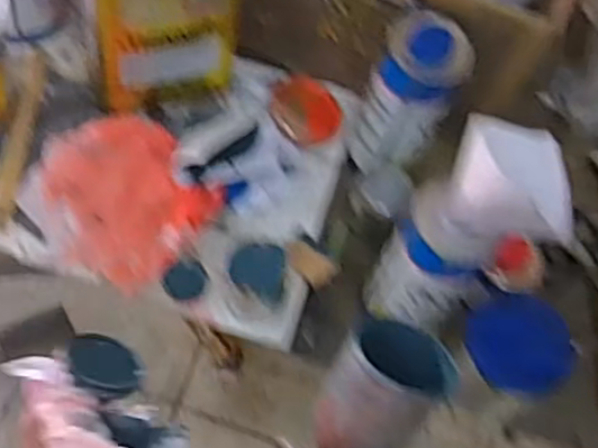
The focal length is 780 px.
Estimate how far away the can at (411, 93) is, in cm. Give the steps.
Endpoints: (436, 14), (365, 176)
Actual size ~ 19.4 cm
Size in the image = sqrt((436 - 365)**2 + (176 - 14)**2) = 177 px
Distance from the camera = focal length * actual size / size in the image = 780 * 19.4 / 177 = 85.5 cm
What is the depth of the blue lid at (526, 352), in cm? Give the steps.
Endpoints: (464, 346), (575, 346)
Actual size ~ 10.9 cm
Size in the image = 575 - 464 = 111 px
Distance from the camera = focal length * actual size / size in the image = 780 * 10.9 / 111 = 76.6 cm
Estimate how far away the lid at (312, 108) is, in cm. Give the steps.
Endpoints: (278, 82), (334, 138)
Actual size ~ 9.7 cm
Size in the image = sqrt((334 - 278)**2 + (138 - 82)**2) = 79 px
Distance from the camera = focal length * actual size / size in the image = 780 * 9.7 / 79 = 95.8 cm
